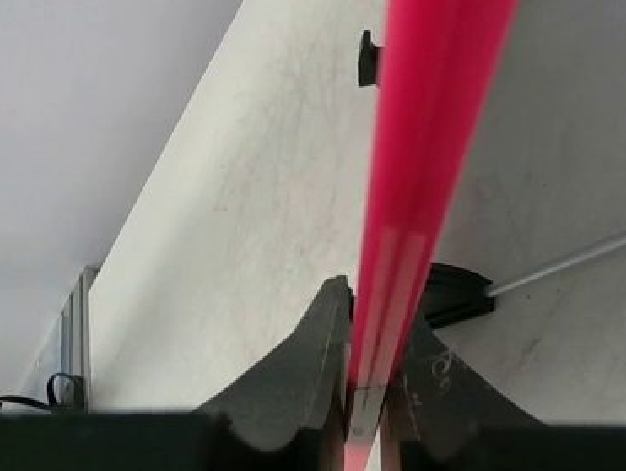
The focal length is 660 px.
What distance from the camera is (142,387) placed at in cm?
54.9

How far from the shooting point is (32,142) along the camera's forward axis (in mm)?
782

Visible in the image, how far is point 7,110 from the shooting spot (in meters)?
0.758

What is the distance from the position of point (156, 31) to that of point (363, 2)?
38.0 cm

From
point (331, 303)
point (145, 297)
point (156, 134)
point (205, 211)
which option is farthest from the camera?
point (156, 134)

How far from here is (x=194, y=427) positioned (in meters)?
0.035

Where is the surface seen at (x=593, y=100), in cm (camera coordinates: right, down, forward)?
(10.8, -5.2, 24.3)

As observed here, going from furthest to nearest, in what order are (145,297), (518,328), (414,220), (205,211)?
(145,297)
(205,211)
(518,328)
(414,220)

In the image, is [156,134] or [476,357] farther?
[156,134]

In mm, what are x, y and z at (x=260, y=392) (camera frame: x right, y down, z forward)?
(-7, 21, 89)

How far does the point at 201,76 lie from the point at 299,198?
1.393 feet

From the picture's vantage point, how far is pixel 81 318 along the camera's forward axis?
2.581ft

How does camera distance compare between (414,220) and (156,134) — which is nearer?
(414,220)

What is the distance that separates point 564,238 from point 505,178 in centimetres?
4.6

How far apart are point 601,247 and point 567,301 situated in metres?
0.022

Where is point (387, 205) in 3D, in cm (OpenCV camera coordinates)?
(0.7, -0.3, 6.4)

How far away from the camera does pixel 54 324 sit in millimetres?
896

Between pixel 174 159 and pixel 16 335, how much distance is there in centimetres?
35.6

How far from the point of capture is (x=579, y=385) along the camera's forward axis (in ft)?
0.681

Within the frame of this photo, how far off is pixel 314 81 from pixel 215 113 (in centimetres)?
20.7

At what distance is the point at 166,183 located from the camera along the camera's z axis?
720 mm

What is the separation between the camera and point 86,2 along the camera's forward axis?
729mm
